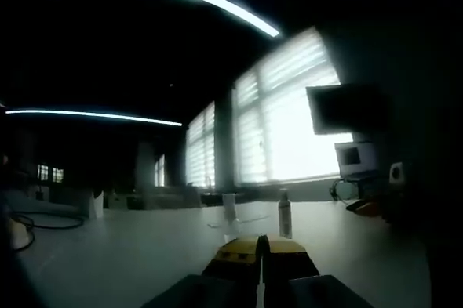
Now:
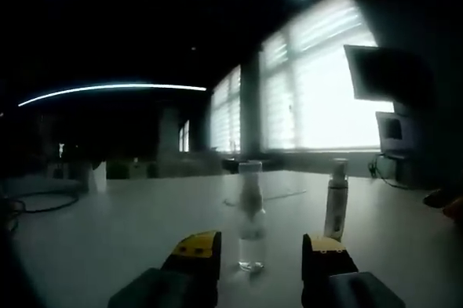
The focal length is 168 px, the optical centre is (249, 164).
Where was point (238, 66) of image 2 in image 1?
[213, 102]
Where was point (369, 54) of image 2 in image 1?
[327, 93]
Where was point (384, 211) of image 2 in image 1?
[331, 222]
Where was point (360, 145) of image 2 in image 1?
[322, 174]
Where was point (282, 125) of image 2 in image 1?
[253, 160]
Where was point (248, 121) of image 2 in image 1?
[221, 157]
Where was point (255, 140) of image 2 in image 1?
[229, 175]
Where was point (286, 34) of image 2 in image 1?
[257, 73]
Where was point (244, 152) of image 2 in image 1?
[219, 186]
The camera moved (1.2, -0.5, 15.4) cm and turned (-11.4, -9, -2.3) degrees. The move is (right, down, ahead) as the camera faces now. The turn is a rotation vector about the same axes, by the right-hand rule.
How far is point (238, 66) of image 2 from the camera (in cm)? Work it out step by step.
Match in image 1: (213, 102)
Lens distortion: too large to triangulate
Estimated depth ≈ 280.5 cm
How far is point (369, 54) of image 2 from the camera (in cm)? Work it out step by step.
Match in image 1: (327, 93)
Lens distortion: too large to triangulate
Estimated depth ≈ 62.3 cm
